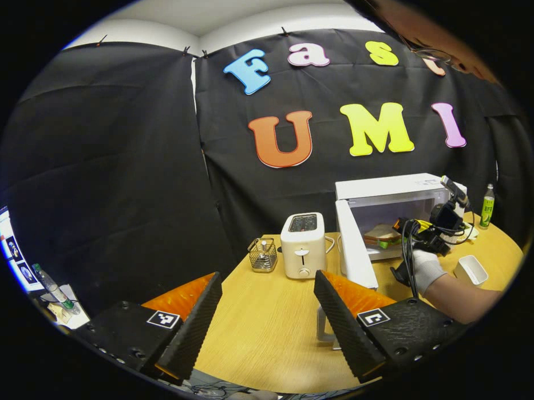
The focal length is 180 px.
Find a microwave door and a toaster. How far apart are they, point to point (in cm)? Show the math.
Microwave door: pixel (356, 251), depth ~ 21.2 cm
Toaster: pixel (302, 245), depth ~ 44.8 cm
Gap across the image ~ 6.8 cm
Depth gap = 44.8 - 21.2 = 23.6 cm
Straight-line distance = sqrt(gap across the image**2 + depth gap**2) = sqrt(6.8**2 + 23.6**2) = 24.6 cm
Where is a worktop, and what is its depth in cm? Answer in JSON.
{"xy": [262, 326], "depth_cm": 31.3}
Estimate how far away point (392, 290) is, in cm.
31.9
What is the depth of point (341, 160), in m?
0.758
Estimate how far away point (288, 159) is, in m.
0.806
